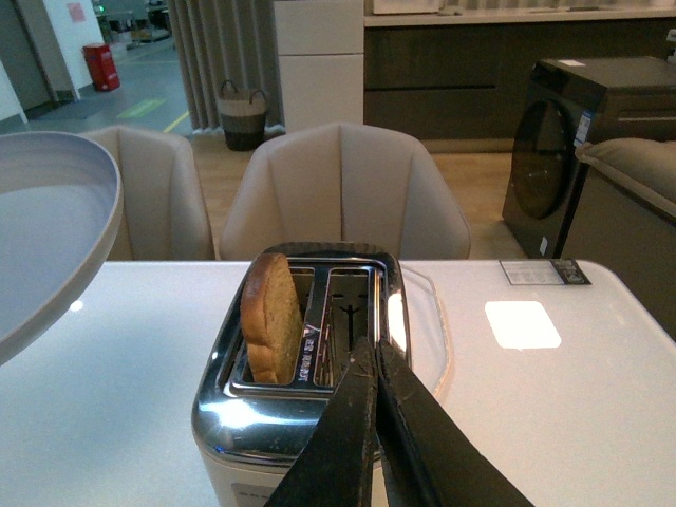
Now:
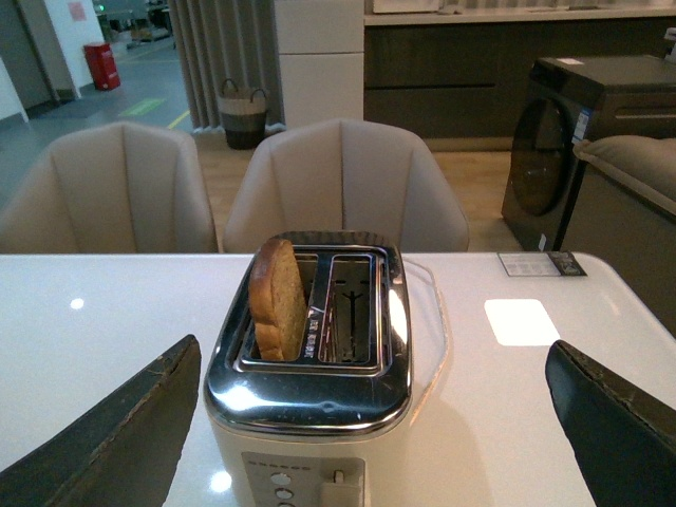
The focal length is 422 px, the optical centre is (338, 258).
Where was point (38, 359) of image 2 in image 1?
[28, 372]
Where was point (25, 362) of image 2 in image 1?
[15, 375]
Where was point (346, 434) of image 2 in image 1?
hidden
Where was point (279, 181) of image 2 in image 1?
[277, 186]
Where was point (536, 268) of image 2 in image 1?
[539, 277]
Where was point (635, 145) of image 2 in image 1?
[638, 148]
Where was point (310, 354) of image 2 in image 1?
[304, 377]
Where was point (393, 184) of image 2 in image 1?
[393, 189]
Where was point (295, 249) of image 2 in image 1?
[290, 262]
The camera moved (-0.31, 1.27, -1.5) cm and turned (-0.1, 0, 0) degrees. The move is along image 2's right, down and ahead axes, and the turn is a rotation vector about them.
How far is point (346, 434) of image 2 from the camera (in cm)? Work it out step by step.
In image 1: hidden, so can't triangulate
Depth by eye ≈ 26.5 cm
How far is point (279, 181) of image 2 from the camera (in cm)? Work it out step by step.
In image 1: (277, 186)
Lens distortion: small
Without the rotation = (277, 186) rotated by (0.1, 0, 0) degrees = (277, 185)
Parallax in y = 185 − 181 = 4 px, too small to triangulate
Depth by eye ≈ 89.7 cm
